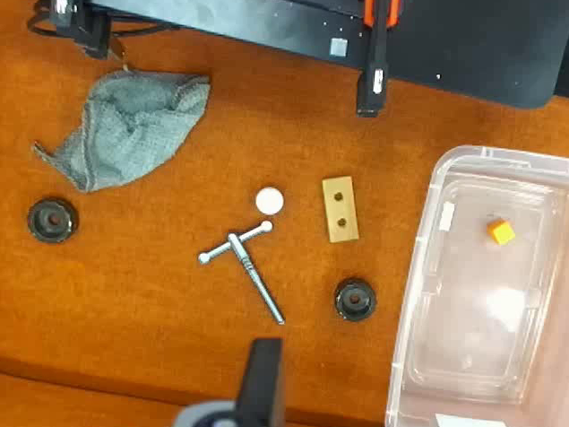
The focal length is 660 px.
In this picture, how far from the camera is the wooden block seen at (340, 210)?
89.7 centimetres

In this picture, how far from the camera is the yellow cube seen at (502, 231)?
90.2 centimetres

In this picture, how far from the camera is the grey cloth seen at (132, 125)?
85.2 centimetres

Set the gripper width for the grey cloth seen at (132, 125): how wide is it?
13.0 centimetres

